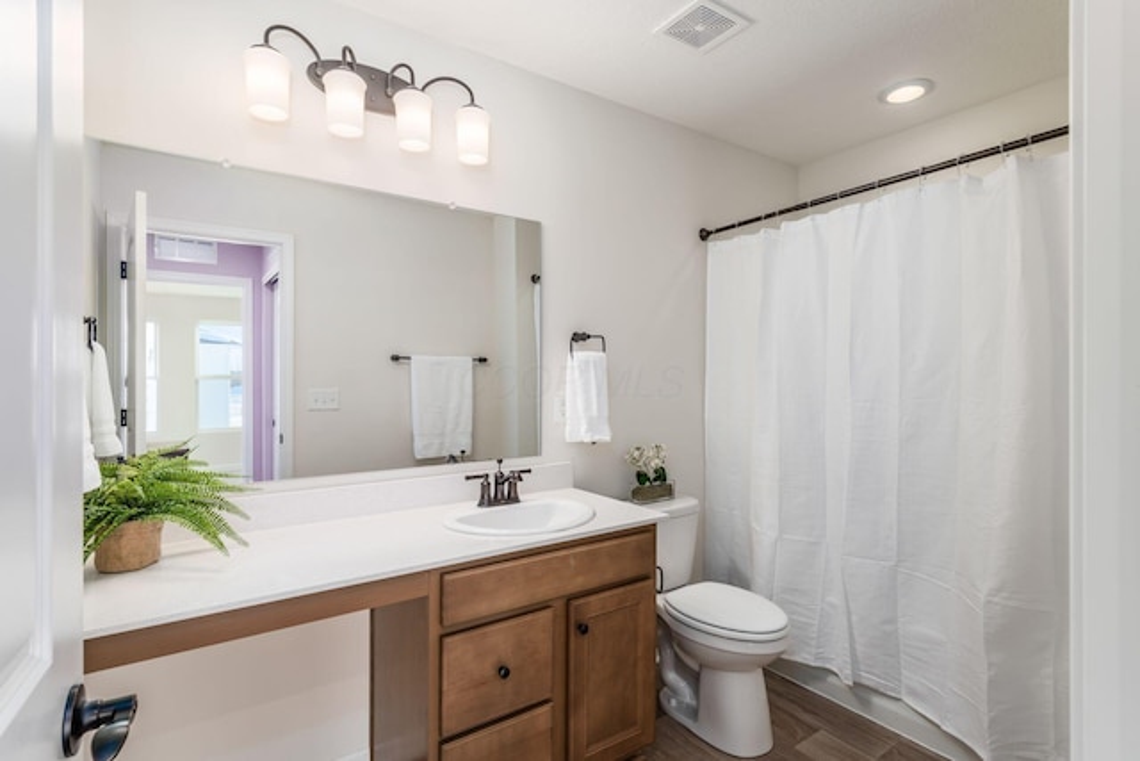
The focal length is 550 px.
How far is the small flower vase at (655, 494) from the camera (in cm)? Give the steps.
Endpoints: (630, 495), (674, 490)
Physical size ≈ 18.8 cm
Size in the image = √((674 − 630)² + (495 − 490)²) = 44 px
Distance from the camera = focal length × physical size ÷ size in the image = 550 × 18.8 ÷ 44 = 235.0 cm
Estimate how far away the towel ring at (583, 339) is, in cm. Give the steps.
Endpoints: (569, 344), (605, 341)
Physical size ≈ 15.0 cm
Size in the image = √((605 − 569)² + (344 − 341)²) = 36 px
Distance from the camera = focal length × physical size ÷ size in the image = 550 × 15.0 ÷ 36 = 229.2 cm
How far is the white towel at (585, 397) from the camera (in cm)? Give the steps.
Endpoints: (587, 350), (587, 443)
Physical size ≈ 36.9 cm
Size in the image = 443 − 350 = 93 px
Distance from the camera = focal length × physical size ÷ size in the image = 550 × 36.9 ÷ 93 = 218.2 cm
